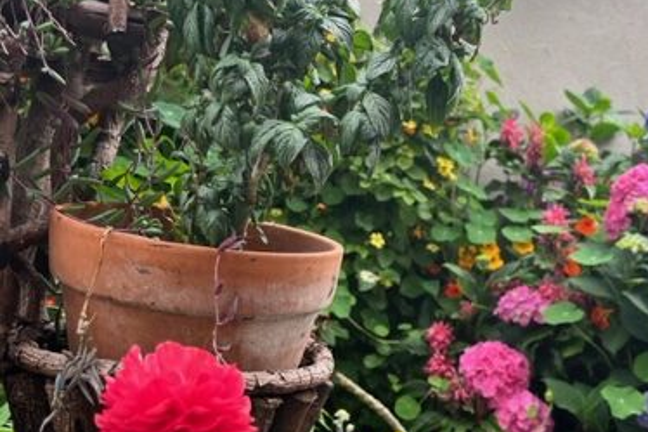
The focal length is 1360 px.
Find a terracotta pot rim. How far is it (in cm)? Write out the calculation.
Position in the image: (203, 248)
Edge pixels: (51, 214), (342, 252)
Size in the image = √((342 − 51)² + (252 − 214)²) = 293 px
Real size ≈ 27.6 cm
Depth = focal length × real size ÷ size in the image = 1360 × 27.6 ÷ 293 = 128.1 cm
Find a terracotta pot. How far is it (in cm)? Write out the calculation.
Position in the image: (194, 290)
Edge pixels: (52, 273), (330, 301)
Size in the image = √((330 − 52)² + (301 − 273)²) = 279 px
Real size ≈ 24.4 cm
Depth = focal length × real size ÷ size in the image = 1360 × 24.4 ÷ 279 = 118.9 cm
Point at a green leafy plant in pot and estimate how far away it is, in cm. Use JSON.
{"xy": [252, 130], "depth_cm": 116.1}
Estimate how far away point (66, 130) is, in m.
1.278
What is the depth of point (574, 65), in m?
4.125
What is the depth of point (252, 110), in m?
1.174
